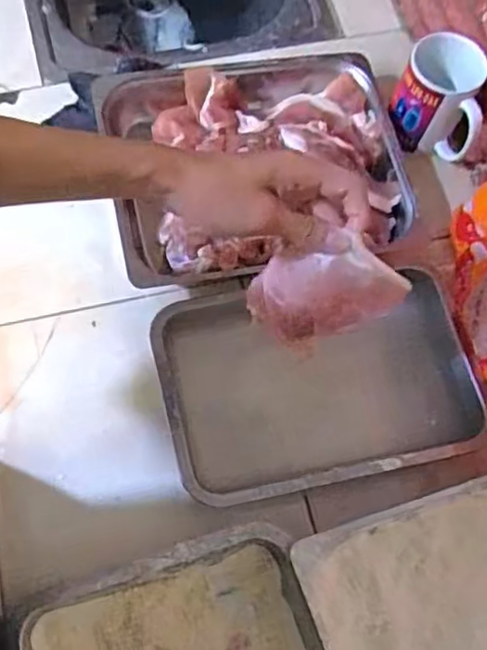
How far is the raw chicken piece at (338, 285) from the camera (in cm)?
50.6
